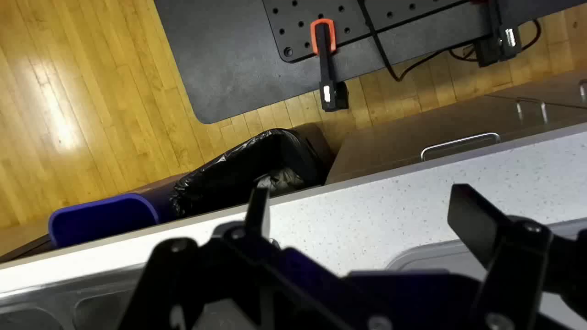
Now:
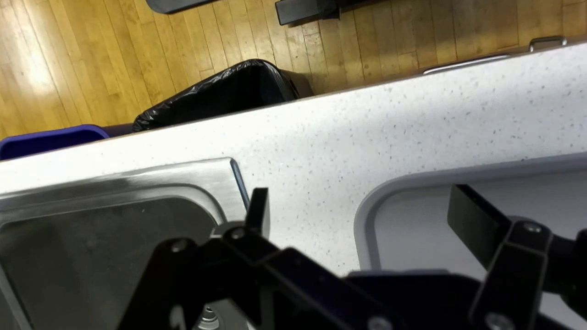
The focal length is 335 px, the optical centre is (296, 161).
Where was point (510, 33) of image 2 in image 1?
[503, 73]
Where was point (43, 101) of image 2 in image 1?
[79, 164]
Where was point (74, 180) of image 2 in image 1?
[143, 262]
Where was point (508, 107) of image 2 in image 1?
[493, 190]
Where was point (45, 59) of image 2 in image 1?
[80, 127]
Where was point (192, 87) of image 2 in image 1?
[222, 155]
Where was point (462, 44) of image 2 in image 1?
[459, 86]
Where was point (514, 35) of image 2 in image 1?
[507, 75]
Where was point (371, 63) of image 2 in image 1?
[376, 108]
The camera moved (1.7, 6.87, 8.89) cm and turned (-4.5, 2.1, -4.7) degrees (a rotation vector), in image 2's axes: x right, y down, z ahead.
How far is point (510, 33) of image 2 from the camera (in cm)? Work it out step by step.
In image 1: (503, 73)
Lens distortion: small
Corrected for the turn = (503, 73) rotated by (4.5, -2.1, 4.7) degrees = (498, 64)
Disparity in y = 64 - 33 = 31 px
Pixels from centre = 64 - 161 = -97 px
Depth = (focal length * move down - pixels from centre * move ahead) / disparity = (335 * 6.87 - (-97) * 8.89) / 31 = (2301.45 - (-862.33)) / 31 = 3163.78 / 31 = 102.1 cm
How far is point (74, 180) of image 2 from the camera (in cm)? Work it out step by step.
In image 1: (143, 262)
Lens distortion: small
Corrected for the turn = (143, 262) rotated by (4.5, -2.1, 4.7) degrees = (124, 222)
Disparity in x = 124 - 74 = 50 px
Pixels from centre = 124 - 296 = -172 px
Depth = (focal length * move right - pixels from centre * move ahead) / disparity = (335 * 1.7 - (-172) * 8.89) / 50 = (569.5 - (-1529.08)) / 50 = 2098.58 / 50 = 42.0 cm
